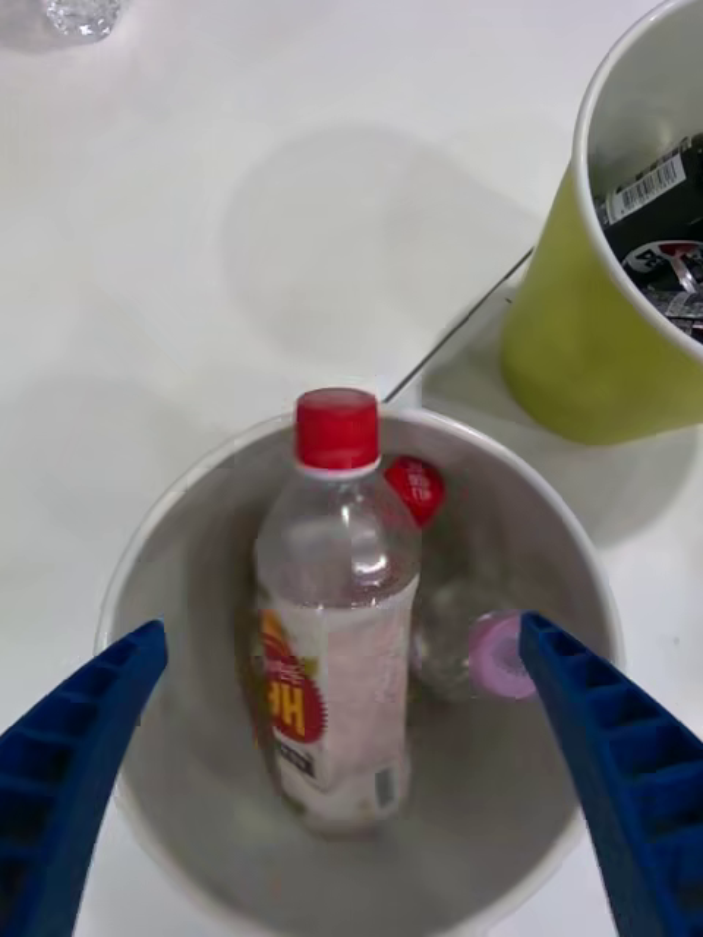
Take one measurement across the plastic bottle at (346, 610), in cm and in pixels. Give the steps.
Actual size ~ 6.3 cm
Opposite edges: (257, 606), (410, 613)
Apparent size = sqrt((410 - 257)**2 + (613 - 606)**2) = 153 px
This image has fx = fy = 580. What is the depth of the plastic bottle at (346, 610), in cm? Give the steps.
Depth = focal length * actual size / apparent size = 580 * 6.3 / 153 = 23.9 cm
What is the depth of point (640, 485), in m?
0.463
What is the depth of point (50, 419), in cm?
46.8
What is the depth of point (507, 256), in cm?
49.4
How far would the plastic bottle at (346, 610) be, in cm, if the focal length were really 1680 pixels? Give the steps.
Depth = focal length * actual size / apparent size = 1680 * 6.3 / 153 = 69.2 cm
